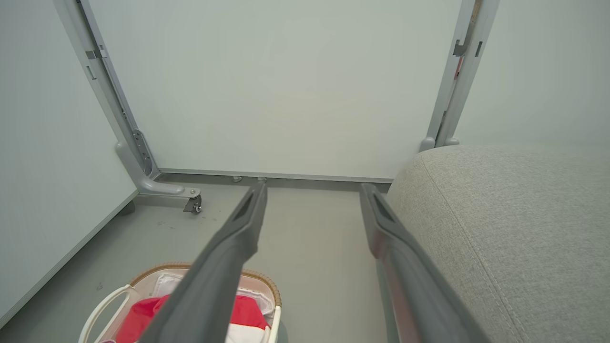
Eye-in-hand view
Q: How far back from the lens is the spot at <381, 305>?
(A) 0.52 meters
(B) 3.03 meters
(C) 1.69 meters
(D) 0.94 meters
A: (A)
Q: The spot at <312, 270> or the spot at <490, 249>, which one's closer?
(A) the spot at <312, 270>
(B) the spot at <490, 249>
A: (B)
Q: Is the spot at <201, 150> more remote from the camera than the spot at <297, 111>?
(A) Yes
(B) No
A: (A)
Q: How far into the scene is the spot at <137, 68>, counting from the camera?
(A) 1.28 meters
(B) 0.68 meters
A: (B)
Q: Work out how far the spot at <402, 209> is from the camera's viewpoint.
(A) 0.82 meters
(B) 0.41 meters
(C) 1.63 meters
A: (B)
